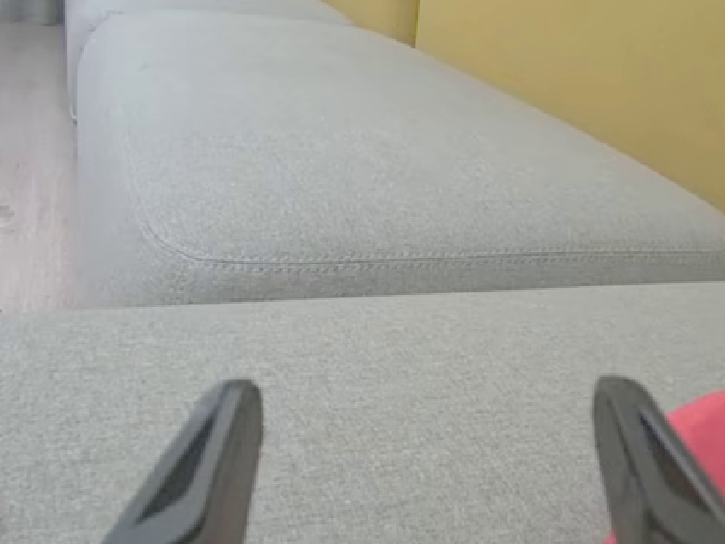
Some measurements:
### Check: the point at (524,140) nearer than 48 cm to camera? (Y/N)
N

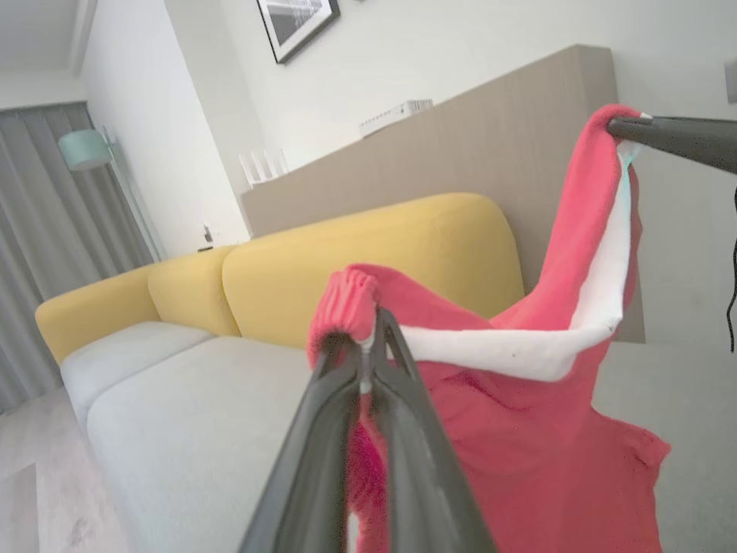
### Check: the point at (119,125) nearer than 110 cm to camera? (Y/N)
N

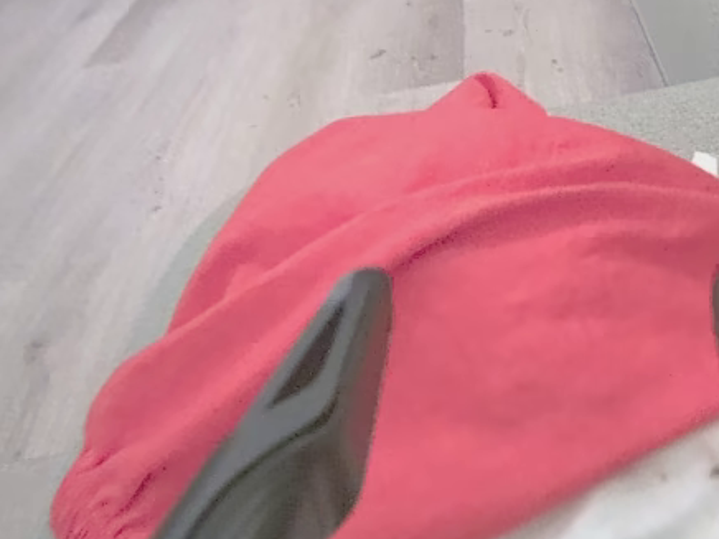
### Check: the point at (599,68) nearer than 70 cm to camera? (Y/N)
N

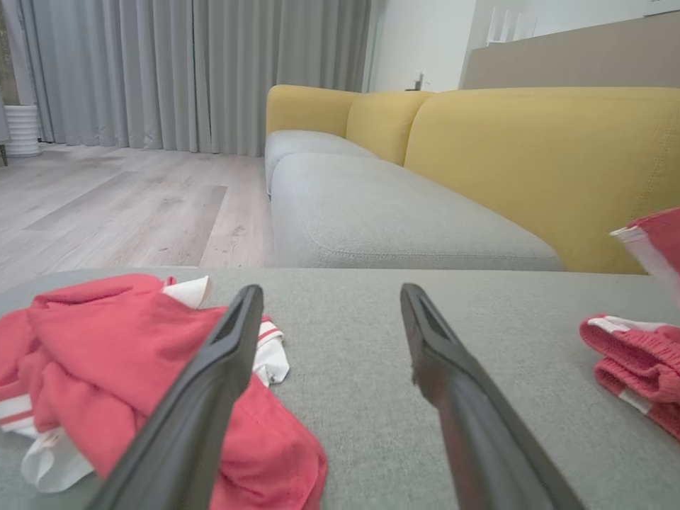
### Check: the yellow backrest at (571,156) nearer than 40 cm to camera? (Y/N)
N

